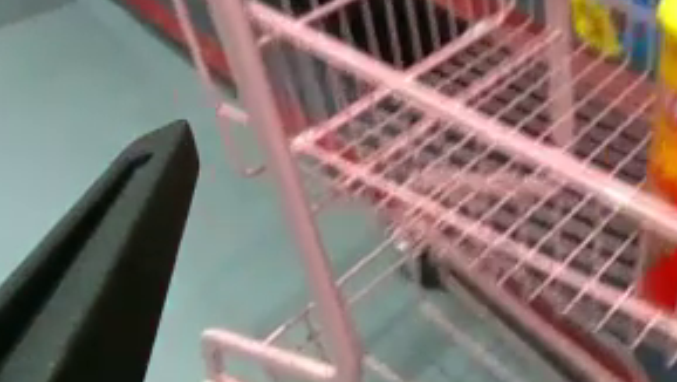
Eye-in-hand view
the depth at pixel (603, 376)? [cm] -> I'd say 99.6 centimetres.
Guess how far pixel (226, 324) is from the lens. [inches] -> 47.4 inches or so.
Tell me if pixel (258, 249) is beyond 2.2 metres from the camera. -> no
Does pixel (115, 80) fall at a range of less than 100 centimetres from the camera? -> no
